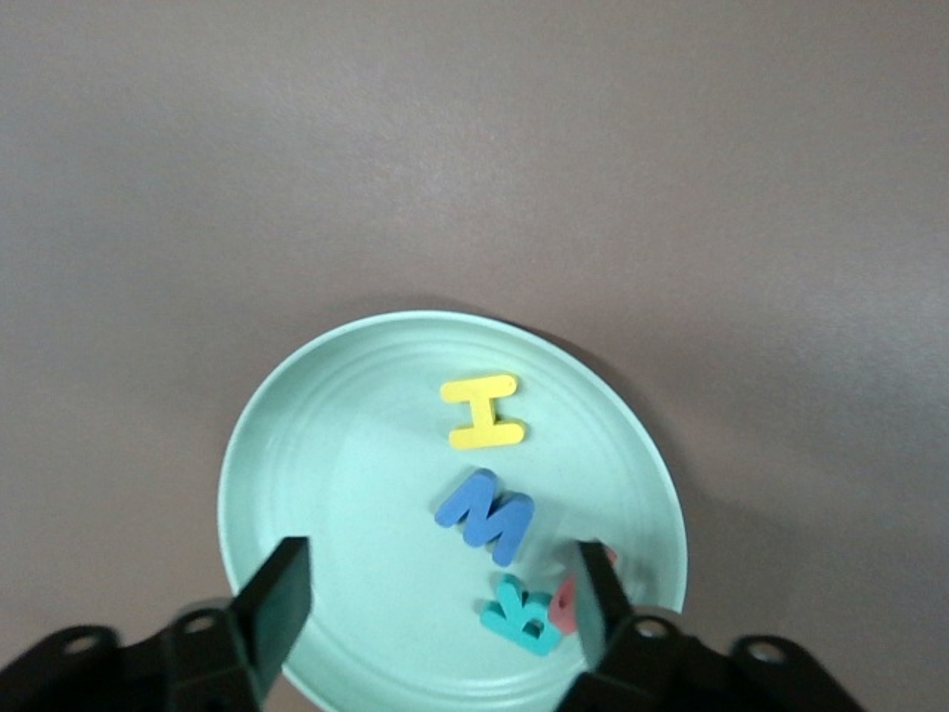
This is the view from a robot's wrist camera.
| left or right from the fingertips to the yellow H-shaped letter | Right. |
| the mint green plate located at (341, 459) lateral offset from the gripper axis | 53 mm left. |
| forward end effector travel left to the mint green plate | 102 mm. |
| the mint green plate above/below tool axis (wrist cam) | 9 mm up. |
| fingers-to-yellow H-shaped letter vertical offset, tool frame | 26 mm up. |
